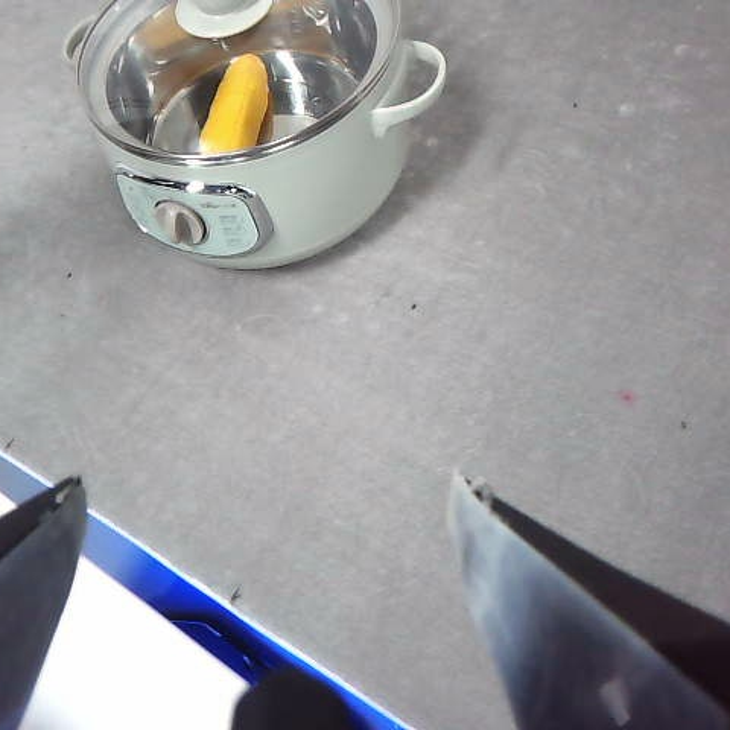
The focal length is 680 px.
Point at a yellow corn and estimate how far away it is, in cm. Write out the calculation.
Pixel: (236, 105)
Edges: (213, 98), (266, 116)
Size in the image = sqrt((266 - 213)^2 + (116 - 98)^2) = 56 px
Actual size: about 4.4 cm
Depth = focal length * actual size / size in the image = 680 * 4.4 / 56 = 53.4 cm
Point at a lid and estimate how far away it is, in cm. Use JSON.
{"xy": [236, 69], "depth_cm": 56.1}
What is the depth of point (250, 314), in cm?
54.5
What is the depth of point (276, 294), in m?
0.550
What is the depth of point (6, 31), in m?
0.777
